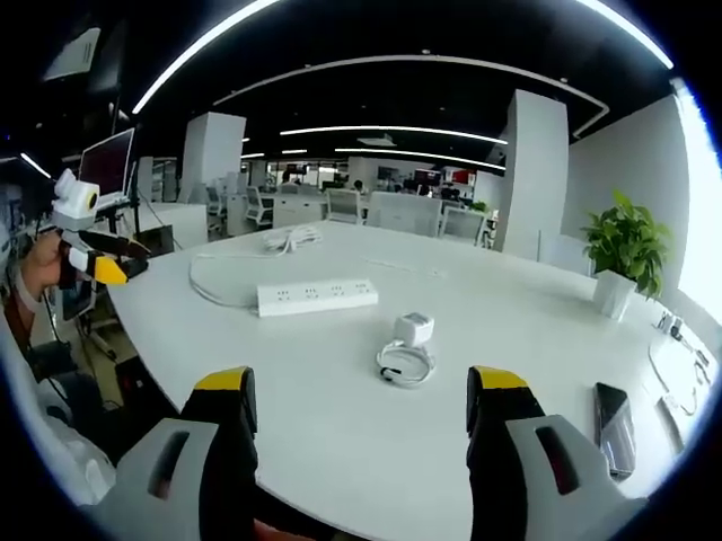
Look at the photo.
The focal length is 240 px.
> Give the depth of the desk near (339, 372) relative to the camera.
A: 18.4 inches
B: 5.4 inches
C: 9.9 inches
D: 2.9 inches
C
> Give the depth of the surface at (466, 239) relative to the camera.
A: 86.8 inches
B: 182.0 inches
A
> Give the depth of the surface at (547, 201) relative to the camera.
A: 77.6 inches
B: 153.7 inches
A
